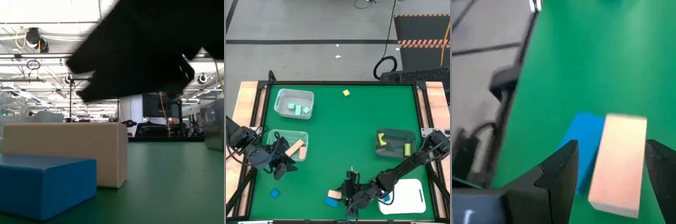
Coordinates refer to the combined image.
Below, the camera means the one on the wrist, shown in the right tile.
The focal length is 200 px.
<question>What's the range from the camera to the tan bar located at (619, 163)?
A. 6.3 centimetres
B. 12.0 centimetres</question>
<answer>B</answer>
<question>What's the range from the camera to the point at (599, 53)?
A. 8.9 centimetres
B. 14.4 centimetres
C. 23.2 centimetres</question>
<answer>C</answer>
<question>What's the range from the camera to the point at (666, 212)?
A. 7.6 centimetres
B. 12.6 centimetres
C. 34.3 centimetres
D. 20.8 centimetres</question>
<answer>A</answer>
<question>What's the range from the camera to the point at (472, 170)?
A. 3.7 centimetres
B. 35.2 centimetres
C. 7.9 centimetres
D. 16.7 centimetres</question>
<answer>D</answer>
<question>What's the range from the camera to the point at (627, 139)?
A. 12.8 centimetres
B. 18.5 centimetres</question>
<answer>A</answer>
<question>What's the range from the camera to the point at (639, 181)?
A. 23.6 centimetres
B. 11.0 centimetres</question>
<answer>B</answer>
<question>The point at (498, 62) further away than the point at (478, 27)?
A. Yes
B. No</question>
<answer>B</answer>
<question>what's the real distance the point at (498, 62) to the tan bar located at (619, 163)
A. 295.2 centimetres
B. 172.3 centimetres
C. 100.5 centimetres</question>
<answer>B</answer>
